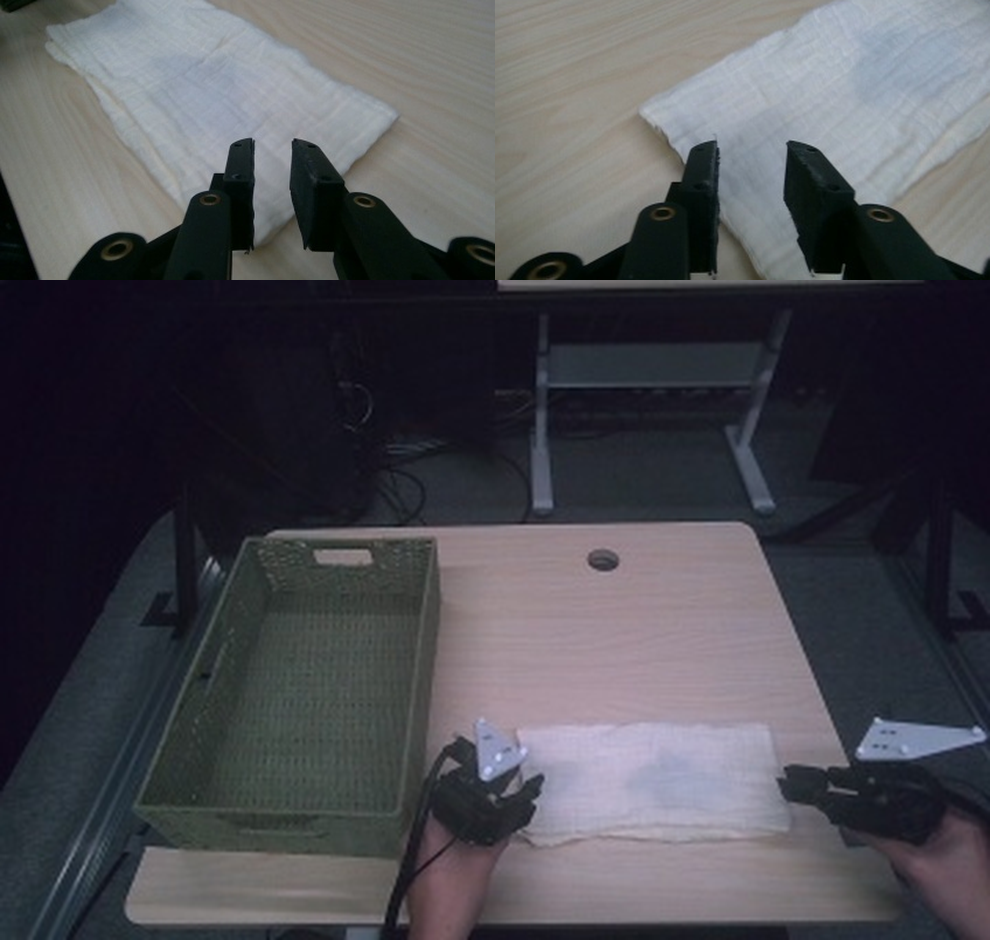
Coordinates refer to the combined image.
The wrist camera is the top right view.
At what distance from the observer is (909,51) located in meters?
0.24

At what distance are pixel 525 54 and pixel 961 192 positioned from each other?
29.8 cm

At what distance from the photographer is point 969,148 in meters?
0.20

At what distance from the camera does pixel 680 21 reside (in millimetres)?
238

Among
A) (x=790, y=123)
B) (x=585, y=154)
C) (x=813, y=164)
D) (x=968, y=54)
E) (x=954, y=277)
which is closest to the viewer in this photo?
(x=954, y=277)

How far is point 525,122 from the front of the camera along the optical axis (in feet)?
0.58

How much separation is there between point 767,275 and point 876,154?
99mm

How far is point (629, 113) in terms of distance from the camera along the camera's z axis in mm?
186

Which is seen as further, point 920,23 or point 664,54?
point 920,23

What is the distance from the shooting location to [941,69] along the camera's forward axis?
0.766ft

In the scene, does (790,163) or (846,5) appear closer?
(790,163)

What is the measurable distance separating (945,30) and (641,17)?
0.25 m

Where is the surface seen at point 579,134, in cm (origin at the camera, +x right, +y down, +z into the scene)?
(-9.9, -0.3, 17.5)

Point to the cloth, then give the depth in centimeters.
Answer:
(848, 86), 21.5 centimeters

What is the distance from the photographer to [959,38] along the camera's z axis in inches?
10.07

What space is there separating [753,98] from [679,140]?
0.190 feet

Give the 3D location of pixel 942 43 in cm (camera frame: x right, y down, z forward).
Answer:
(16.1, -7.8, 25.0)

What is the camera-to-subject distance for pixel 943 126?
8.01 inches
